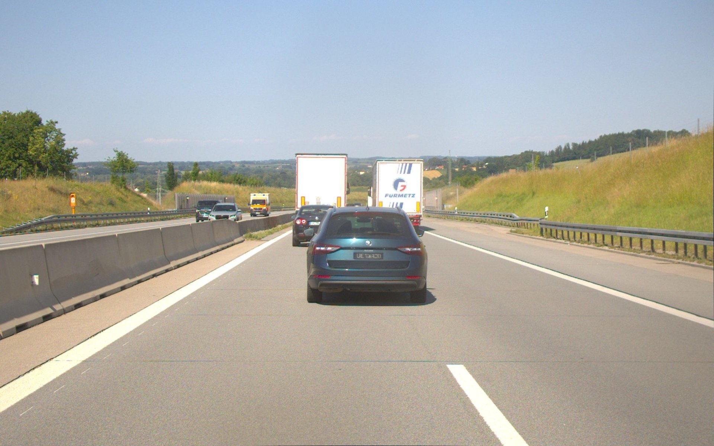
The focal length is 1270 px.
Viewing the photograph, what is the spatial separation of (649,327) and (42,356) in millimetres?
7483

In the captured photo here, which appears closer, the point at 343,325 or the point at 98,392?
the point at 98,392

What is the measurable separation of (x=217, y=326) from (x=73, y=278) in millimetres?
3970

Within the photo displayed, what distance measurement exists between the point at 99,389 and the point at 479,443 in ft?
11.9

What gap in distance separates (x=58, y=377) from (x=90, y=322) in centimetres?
544

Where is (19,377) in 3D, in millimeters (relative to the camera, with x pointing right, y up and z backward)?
(-2911, -1374, -11052)

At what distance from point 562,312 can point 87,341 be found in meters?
7.03

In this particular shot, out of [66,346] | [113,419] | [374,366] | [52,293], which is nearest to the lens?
[113,419]

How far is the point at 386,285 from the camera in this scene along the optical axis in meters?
16.8

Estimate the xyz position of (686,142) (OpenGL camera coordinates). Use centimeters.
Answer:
(1727, 392, -6633)

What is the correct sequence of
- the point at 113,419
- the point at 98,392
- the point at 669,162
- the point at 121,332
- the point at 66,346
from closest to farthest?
1. the point at 113,419
2. the point at 98,392
3. the point at 66,346
4. the point at 121,332
5. the point at 669,162

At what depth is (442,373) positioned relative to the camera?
11.5 meters

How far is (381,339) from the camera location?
14293 mm

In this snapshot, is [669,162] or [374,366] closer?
[374,366]

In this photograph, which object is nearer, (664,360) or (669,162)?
(664,360)

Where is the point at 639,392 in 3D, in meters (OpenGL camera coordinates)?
(2.31, -1.40, -10.35)

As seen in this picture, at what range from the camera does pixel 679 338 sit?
576 inches

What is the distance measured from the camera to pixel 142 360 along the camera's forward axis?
12.3 m

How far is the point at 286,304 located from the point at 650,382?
8.90 metres

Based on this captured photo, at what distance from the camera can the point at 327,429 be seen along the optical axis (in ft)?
28.4

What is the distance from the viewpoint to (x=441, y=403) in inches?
386

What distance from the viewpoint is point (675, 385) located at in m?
10.7

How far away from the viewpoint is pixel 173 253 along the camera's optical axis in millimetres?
29454
